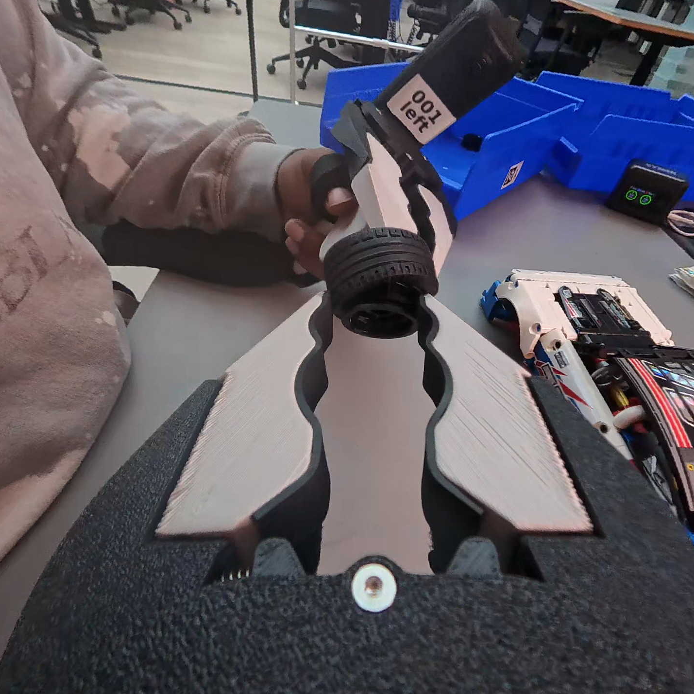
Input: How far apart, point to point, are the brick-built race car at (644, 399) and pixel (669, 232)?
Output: 0.435m
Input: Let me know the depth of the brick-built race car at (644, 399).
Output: 0.190m
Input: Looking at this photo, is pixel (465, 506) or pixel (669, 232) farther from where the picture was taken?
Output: pixel (669, 232)
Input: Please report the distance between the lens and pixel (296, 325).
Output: 0.115m
